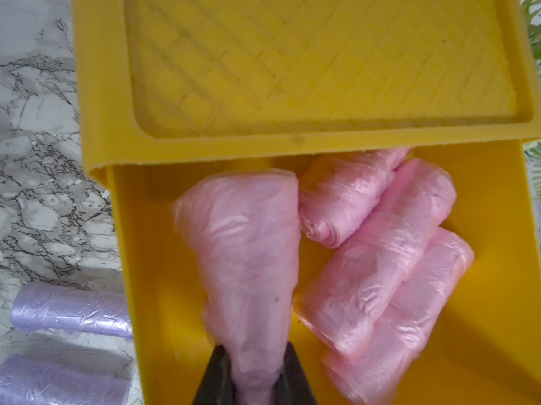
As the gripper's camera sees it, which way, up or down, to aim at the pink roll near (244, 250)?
up
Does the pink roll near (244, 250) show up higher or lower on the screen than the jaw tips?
higher
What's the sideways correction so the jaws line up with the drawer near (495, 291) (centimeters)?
right 13.6 cm
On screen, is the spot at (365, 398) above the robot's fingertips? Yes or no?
no
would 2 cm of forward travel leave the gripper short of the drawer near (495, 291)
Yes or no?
yes
